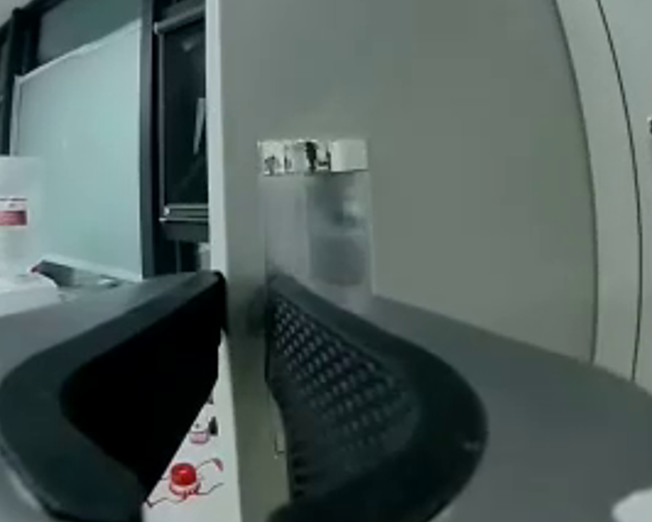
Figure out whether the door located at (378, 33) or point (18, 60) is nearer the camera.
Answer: the door located at (378, 33)
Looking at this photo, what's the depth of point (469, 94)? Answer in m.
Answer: 0.152 meters
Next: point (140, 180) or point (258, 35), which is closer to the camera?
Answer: point (258, 35)
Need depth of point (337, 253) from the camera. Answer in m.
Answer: 0.131 meters
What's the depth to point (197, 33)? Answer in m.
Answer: 1.212 meters
